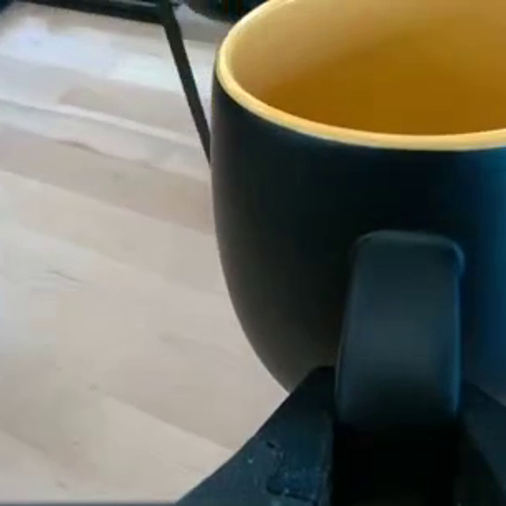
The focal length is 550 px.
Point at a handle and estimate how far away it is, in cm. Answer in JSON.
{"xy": [399, 348], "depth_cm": 8.9}
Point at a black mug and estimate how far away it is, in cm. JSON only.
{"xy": [458, 207], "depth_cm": 9.6}
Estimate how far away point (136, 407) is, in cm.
35.2
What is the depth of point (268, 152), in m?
0.103
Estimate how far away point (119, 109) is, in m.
0.535
